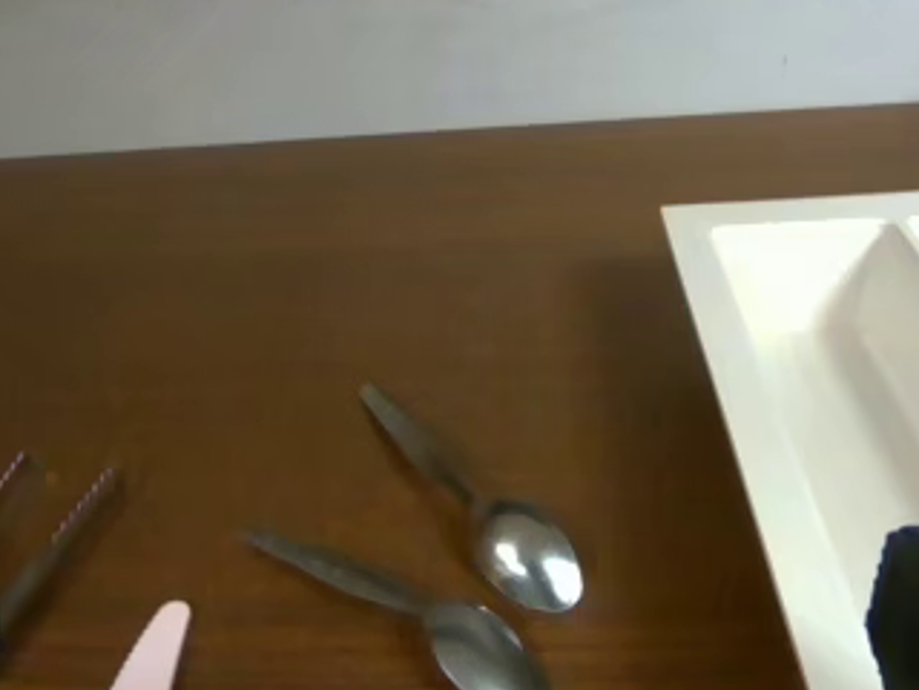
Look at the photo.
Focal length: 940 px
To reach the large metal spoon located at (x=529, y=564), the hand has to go right.
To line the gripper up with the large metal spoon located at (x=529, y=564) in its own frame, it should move 29 millimetres to the right and 145 millimetres down.
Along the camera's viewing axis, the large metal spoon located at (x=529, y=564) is 294 millimetres out.
